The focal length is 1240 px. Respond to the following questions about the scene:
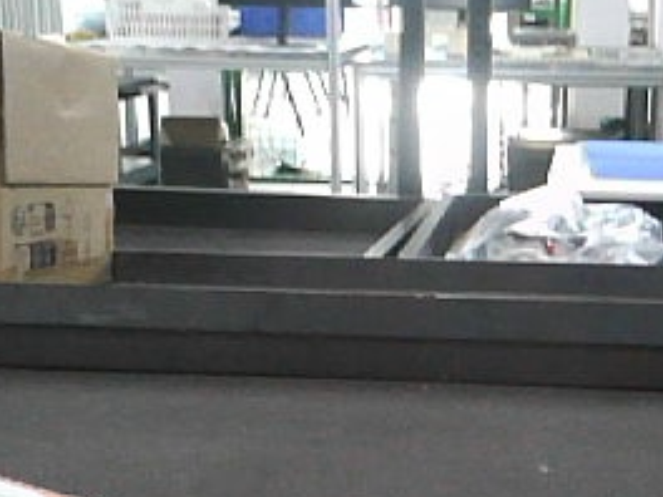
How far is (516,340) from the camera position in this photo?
103.5 cm

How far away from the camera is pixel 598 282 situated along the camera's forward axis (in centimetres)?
125.3

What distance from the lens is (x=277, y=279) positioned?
1.34 meters

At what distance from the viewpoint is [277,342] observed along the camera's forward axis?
1087 mm

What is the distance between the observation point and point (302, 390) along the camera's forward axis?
105.1cm

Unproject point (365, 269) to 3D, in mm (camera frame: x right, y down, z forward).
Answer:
(34, 23, 1284)

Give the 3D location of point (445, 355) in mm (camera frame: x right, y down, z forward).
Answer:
(96, 91, 1053)

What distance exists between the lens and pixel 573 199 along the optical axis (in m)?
1.82

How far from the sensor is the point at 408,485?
85.7cm

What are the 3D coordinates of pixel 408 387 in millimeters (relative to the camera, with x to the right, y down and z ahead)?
(63, 118, 1047)

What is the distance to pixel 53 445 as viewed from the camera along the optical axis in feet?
3.14

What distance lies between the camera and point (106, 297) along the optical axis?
1.10m
